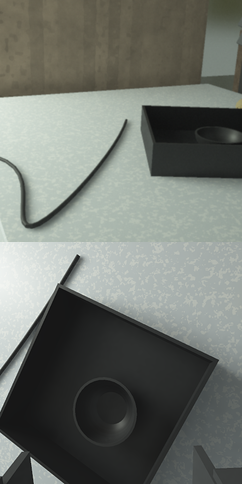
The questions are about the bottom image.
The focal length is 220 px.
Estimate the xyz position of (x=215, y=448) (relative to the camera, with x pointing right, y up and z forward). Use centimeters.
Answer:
(10.8, -9.7, 24.6)

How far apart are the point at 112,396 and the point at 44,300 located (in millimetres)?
175

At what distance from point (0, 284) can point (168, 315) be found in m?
0.273

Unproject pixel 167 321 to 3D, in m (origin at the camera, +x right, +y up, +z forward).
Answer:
(0.057, 0.051, 0.268)

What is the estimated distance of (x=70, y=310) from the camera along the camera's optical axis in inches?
11.94

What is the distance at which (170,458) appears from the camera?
26.2cm

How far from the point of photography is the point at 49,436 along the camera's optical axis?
31.3 centimetres

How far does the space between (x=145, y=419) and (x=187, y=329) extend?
0.396 feet

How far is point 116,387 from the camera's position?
0.272m

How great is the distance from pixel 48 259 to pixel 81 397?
0.211 meters

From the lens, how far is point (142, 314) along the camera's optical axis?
279 mm

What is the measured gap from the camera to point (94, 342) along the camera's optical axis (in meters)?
0.295

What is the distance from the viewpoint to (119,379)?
0.283 metres

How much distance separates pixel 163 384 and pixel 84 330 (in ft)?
0.417

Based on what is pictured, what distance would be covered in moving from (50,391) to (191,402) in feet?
0.649

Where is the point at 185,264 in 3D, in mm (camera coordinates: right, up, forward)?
(78, 119, 263)

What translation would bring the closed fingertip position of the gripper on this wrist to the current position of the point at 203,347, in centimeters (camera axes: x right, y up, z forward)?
(10.1, 7.4, 13.6)

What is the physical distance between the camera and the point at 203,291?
256 mm

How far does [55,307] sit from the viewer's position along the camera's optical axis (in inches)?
10.80
